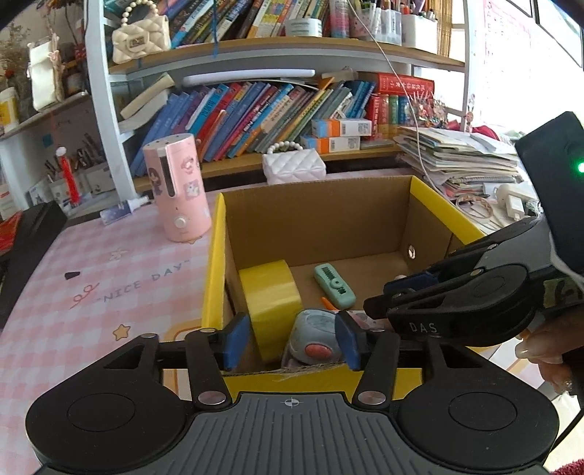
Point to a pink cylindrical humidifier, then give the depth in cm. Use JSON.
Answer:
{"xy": [179, 190], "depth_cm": 37.6}

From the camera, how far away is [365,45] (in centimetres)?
48.1

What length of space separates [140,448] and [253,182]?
622 millimetres

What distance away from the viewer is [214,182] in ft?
2.004

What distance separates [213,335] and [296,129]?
640mm

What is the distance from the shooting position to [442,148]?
480mm

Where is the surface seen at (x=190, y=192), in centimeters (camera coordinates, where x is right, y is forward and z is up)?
(-15.8, 39.1, 9.2)

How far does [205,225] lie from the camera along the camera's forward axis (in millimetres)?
441

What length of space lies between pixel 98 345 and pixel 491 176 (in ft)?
2.632

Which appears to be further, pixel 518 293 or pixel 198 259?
pixel 198 259

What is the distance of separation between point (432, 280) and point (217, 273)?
0.530 ft

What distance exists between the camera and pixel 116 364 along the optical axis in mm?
71

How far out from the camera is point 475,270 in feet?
0.436

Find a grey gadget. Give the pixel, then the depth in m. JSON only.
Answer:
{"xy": [314, 336], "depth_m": 0.173}

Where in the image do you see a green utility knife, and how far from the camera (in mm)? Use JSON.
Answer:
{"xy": [334, 285], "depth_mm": 307}

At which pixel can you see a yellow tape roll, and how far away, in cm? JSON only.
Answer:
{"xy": [270, 292], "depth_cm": 21.8}

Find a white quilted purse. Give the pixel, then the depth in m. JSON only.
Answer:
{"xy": [294, 166], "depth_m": 0.547}

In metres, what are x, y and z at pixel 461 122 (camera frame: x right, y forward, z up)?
(0.511, 0.645, 0.396)

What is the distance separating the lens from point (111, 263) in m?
0.389

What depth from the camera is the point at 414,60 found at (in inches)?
22.46

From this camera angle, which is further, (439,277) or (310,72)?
(310,72)

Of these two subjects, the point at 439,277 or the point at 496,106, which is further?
the point at 496,106
